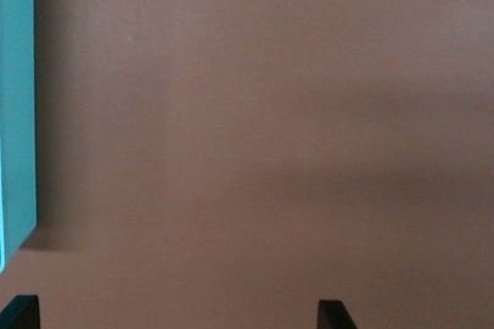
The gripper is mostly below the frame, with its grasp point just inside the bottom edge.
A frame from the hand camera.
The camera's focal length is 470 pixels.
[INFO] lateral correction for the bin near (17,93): left
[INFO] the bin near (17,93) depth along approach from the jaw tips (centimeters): 33.9
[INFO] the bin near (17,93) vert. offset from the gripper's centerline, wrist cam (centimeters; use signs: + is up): 9.0
